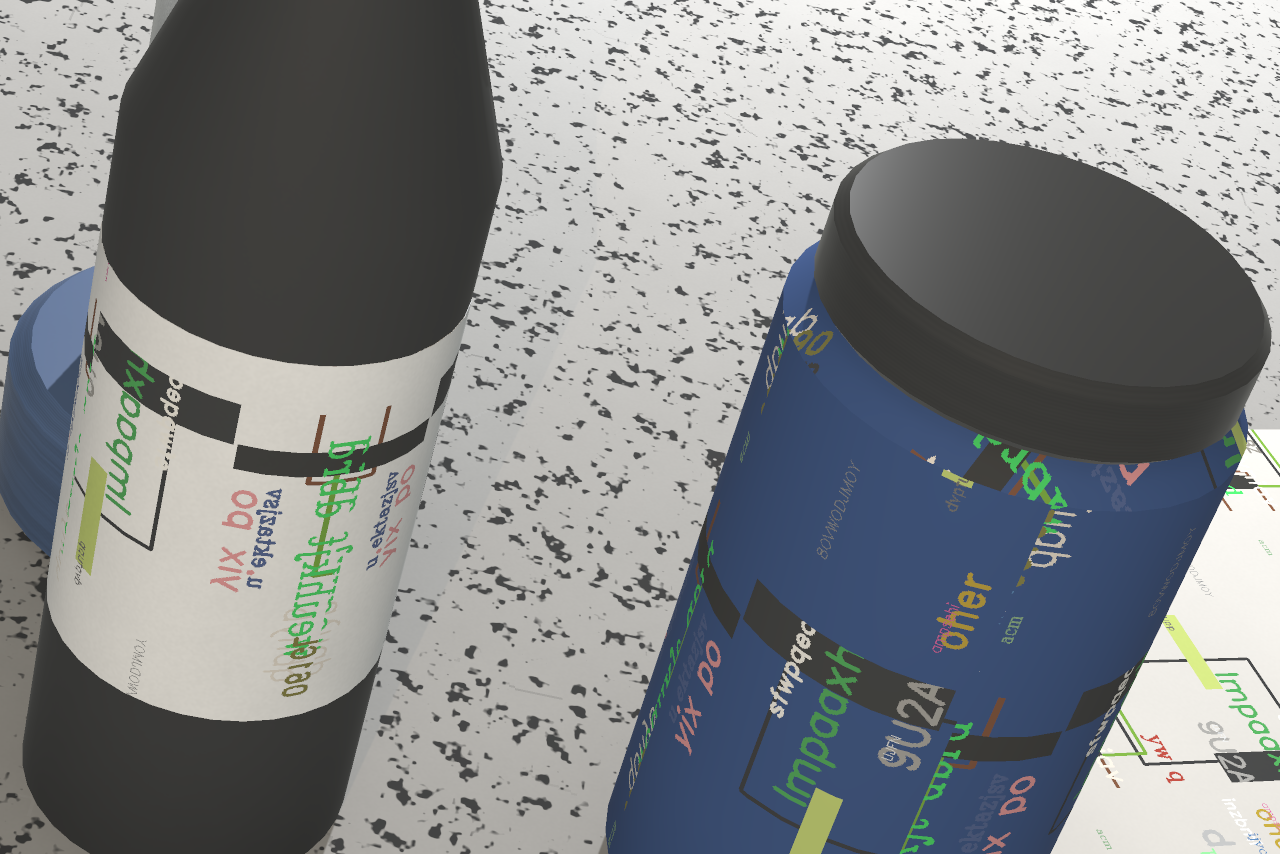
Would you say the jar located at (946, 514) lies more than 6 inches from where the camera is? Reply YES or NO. YES.
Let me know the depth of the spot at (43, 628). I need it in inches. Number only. 17.8
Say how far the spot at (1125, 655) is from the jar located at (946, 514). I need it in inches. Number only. 1.9
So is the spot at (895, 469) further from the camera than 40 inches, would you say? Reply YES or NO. NO.
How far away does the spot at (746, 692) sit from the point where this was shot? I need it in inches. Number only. 17.0
